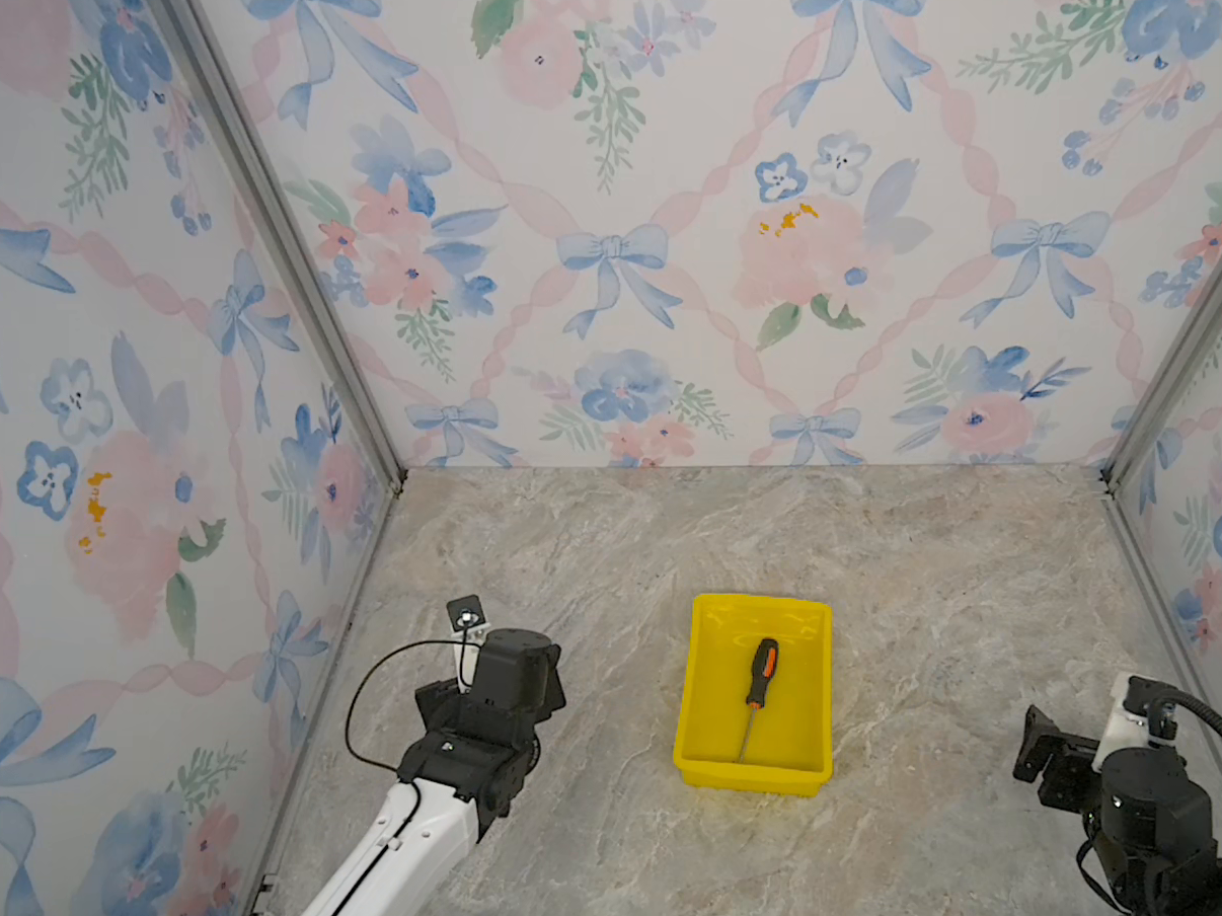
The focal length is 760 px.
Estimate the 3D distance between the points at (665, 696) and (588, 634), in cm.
14.3
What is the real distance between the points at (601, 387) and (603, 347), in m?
0.07
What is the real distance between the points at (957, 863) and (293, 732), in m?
0.84
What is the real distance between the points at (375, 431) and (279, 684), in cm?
41.6
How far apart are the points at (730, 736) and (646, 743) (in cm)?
10.4
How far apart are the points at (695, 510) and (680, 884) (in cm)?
55.4
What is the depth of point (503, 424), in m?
1.19
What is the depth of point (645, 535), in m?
1.15
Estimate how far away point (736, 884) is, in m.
0.83
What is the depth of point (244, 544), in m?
0.88
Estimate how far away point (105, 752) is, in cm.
66.2
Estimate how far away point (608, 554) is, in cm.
112.3
